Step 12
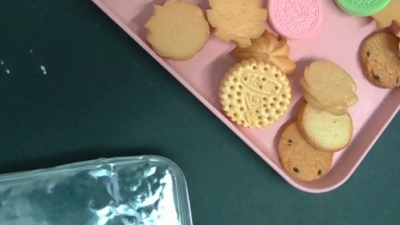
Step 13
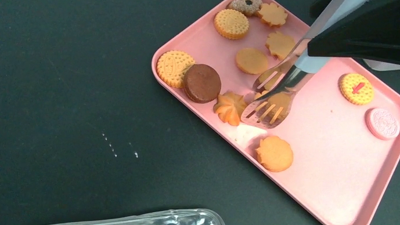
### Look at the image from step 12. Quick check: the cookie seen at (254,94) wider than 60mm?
no

